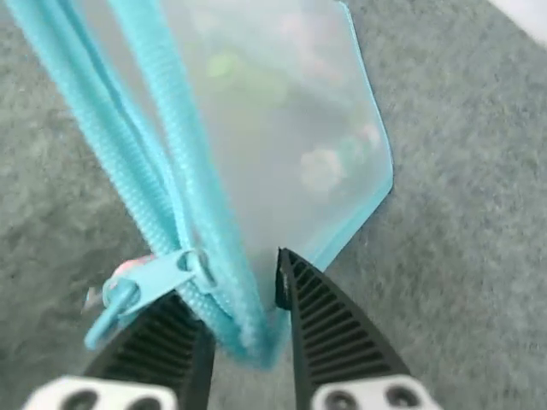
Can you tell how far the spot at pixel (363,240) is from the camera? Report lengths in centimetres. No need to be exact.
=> About 26 centimetres from the camera.
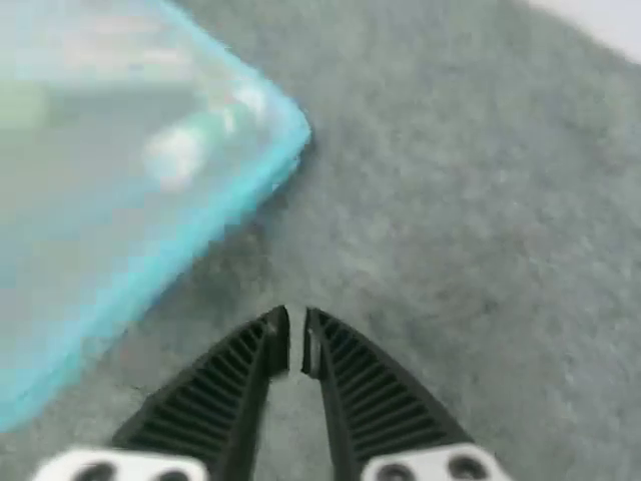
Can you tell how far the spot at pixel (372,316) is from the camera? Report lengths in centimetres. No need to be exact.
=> About 24 centimetres from the camera.
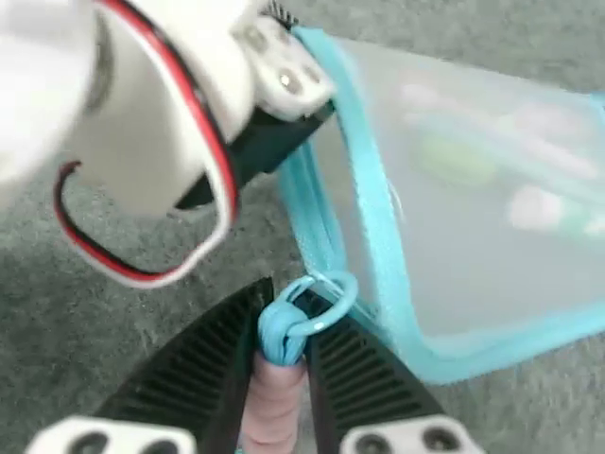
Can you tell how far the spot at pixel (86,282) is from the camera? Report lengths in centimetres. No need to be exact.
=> About 21 centimetres from the camera.
